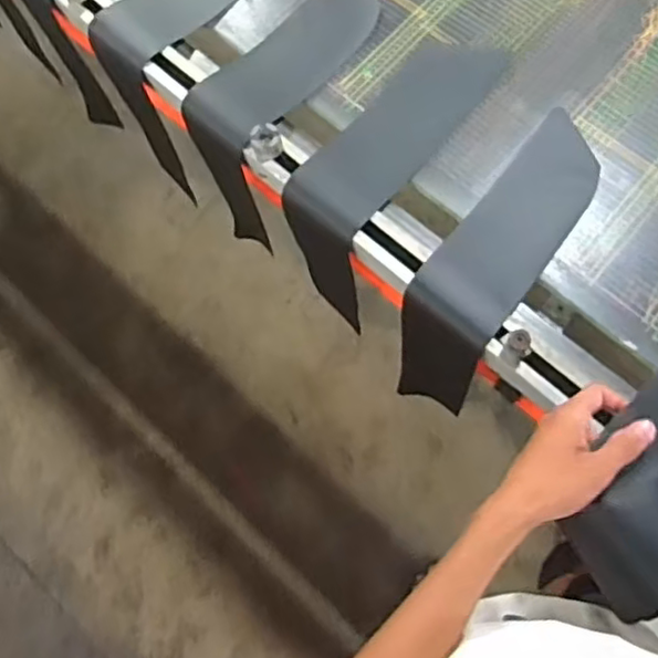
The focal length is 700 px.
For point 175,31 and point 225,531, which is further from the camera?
point 225,531

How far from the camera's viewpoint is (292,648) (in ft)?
4.807

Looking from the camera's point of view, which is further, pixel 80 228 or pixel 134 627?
pixel 80 228

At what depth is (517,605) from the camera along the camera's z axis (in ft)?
2.172

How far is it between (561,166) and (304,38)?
39.6 centimetres

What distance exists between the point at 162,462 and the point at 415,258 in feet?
3.059

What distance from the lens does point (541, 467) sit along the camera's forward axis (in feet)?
1.786

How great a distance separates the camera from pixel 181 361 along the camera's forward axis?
167.8 cm

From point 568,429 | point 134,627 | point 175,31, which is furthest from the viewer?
point 134,627

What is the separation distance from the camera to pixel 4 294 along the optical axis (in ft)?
5.477

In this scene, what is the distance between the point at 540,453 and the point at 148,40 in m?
0.760

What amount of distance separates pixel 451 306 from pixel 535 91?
328 millimetres

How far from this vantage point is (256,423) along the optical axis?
1.617m

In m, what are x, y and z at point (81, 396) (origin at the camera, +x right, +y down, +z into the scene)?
(-0.549, 0.145, 1.608)

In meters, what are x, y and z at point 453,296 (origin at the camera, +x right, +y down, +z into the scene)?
(0.148, -0.039, 0.822)

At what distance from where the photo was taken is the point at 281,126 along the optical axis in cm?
89.3

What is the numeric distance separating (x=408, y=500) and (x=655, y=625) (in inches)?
35.14

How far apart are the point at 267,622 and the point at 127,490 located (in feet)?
1.307

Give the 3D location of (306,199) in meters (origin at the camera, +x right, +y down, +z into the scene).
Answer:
(-0.027, -0.162, 0.859)

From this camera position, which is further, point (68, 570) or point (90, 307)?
point (90, 307)

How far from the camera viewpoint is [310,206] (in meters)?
0.861

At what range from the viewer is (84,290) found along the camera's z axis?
171.1 centimetres

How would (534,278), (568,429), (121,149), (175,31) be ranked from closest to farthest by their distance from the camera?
(568,429), (534,278), (175,31), (121,149)
